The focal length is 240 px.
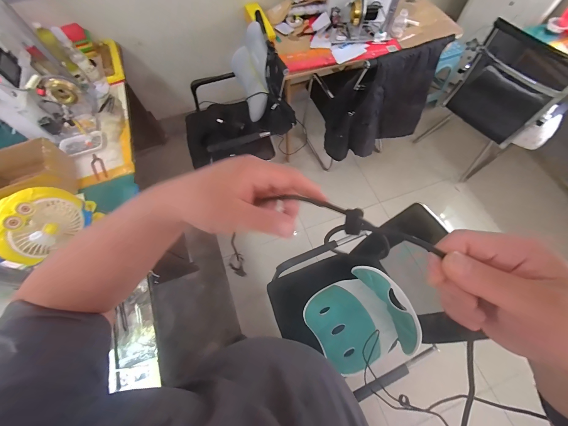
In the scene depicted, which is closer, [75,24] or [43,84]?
[43,84]

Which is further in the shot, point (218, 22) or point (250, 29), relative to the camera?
point (218, 22)

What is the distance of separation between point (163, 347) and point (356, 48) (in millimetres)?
1988

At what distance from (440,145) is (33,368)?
84.32 inches

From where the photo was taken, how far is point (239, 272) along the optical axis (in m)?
1.038

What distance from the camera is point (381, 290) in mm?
877

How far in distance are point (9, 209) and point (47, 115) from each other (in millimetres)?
649

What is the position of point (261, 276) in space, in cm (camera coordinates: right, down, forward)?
(-13.8, 39.2, 148.2)

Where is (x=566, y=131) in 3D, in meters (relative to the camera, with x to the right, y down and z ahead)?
(1.783, -0.513, 1.507)

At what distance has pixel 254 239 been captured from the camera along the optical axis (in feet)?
5.044

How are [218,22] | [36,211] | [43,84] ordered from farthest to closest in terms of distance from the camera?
[218,22], [43,84], [36,211]

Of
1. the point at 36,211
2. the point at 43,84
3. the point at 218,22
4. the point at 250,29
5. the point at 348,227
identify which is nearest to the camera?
the point at 348,227

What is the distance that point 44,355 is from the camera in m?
0.236

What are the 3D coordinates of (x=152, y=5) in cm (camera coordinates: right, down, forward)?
(-83.9, -132.9, 152.9)

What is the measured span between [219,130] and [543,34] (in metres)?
2.021

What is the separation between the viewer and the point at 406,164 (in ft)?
6.068

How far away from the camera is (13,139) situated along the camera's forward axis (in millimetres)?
1089

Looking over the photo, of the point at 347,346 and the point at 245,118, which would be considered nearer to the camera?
the point at 347,346

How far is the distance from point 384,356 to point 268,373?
0.855 m

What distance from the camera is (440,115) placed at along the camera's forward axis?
5.592 ft

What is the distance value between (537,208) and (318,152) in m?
1.685

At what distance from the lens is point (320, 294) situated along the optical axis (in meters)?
1.075

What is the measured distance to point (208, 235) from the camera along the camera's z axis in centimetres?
160.3
